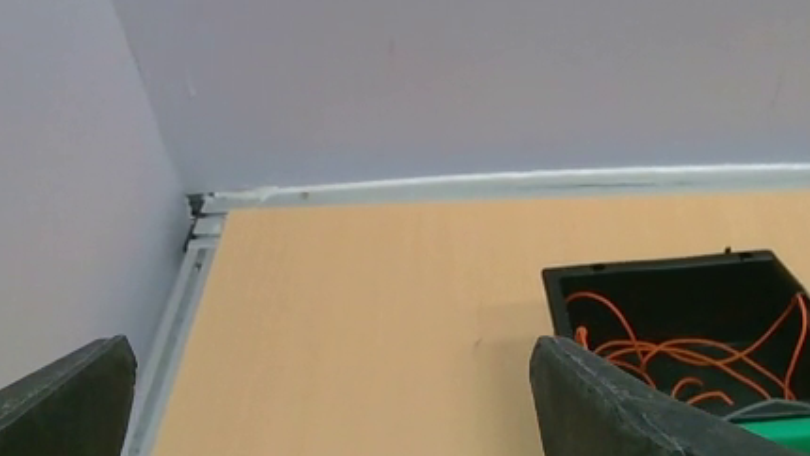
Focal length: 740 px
If the gripper moves 38 cm in the direction it points, is it still short of the black bin at (694, 294), or not?
no

right of the claw: the black bin at (694, 294)?
yes

